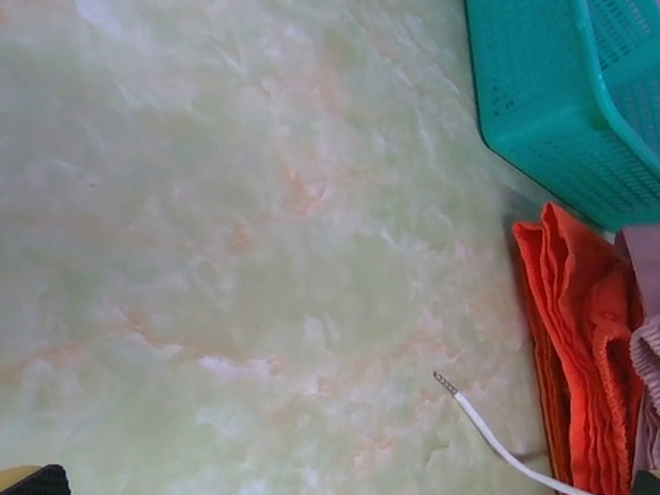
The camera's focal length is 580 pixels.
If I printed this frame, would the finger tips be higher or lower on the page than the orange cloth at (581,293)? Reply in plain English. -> In the frame, the finger tips appear lower than the orange cloth at (581,293).
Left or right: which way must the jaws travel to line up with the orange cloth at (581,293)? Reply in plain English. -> With the gripper as reference, the orange cloth at (581,293) sits to the right.
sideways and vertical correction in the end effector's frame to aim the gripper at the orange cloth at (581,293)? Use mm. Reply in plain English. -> The in-plane displacement from the gripper axis to the orange cloth at (581,293) amounts to 178 mm to the right and 149 mm down.
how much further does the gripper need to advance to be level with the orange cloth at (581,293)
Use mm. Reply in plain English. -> The remaining forward travel before the fingers are even with the orange cloth at (581,293) is 313 mm.
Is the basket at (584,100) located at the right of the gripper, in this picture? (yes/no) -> Yes.
